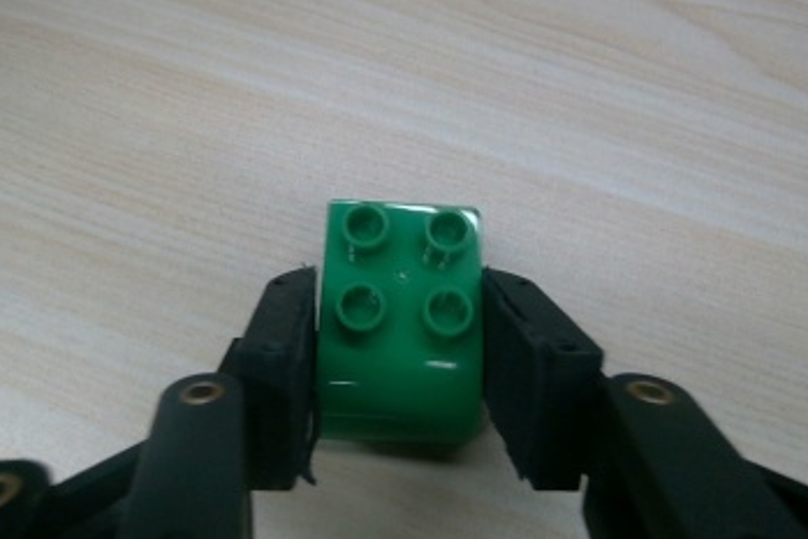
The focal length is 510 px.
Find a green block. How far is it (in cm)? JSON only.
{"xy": [399, 320], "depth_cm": 8.8}
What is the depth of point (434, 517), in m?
0.104
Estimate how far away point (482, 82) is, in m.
0.139
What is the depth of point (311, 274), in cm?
9.6
